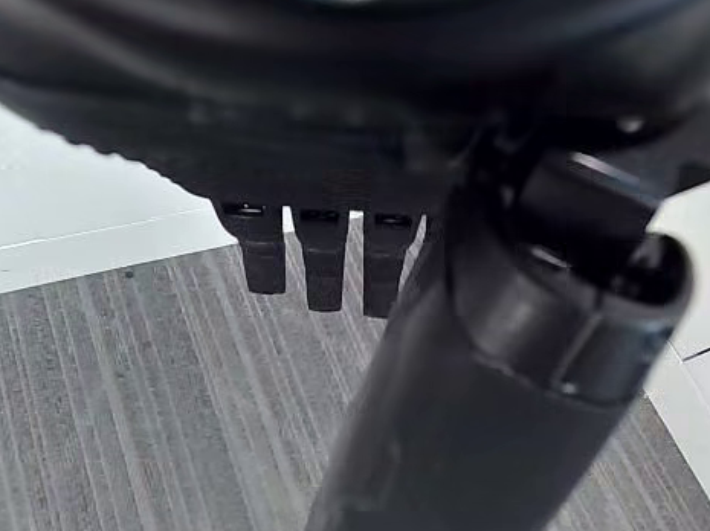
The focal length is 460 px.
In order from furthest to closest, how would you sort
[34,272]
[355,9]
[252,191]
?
[34,272] > [252,191] > [355,9]

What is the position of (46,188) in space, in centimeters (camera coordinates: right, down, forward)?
(-34.2, -8.3, 55.3)

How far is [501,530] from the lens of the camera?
5.9 centimetres

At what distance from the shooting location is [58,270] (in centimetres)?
68.0

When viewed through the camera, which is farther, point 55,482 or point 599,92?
point 55,482

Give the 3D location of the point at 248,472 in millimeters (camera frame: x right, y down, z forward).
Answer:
(-144, 279, 609)

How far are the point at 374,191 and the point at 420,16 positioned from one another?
3.2 centimetres

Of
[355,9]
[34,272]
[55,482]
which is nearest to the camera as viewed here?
[355,9]

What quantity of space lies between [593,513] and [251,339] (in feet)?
1.881

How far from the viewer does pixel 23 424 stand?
23.43 inches

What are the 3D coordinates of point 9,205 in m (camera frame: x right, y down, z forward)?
(-0.384, -0.065, 0.555)

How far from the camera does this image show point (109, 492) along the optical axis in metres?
0.573

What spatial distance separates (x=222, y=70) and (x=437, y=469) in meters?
0.052

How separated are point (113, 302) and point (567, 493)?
739mm

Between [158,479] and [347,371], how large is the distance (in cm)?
28.6

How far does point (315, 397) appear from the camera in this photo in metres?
0.672

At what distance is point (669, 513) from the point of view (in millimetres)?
643

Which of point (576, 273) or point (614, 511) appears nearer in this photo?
point (576, 273)

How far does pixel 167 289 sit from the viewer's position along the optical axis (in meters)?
0.719

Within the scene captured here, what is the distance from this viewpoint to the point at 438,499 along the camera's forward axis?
0.060 meters

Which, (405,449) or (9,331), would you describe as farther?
(9,331)

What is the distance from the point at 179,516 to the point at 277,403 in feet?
0.595

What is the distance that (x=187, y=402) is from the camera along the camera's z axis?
25.28 inches
